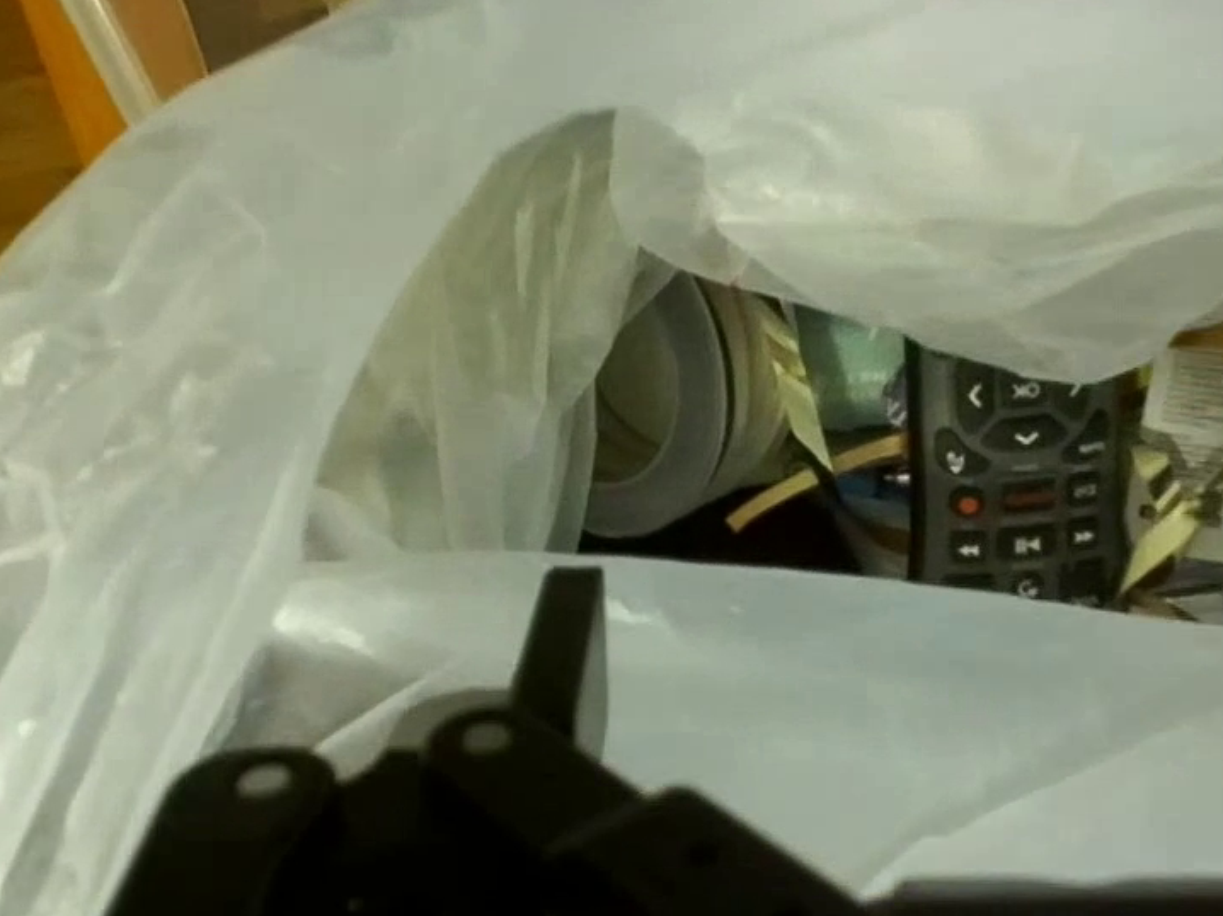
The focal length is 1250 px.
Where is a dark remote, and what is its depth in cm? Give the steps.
Position in the image: (1017, 440)
Edges: (912, 473), (1125, 475)
Span in pixels = √((1125 − 912)² + (475 − 473)²) = 213 px
Real span ≈ 4.6 cm
Depth = focal length × real span ÷ span in pixels = 1250 × 4.6 ÷ 213 = 27.0 cm
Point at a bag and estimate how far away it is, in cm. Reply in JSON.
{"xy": [1002, 94], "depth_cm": 13.2}
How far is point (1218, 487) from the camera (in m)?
0.27
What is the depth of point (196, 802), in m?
0.10
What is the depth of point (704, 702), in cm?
21.7
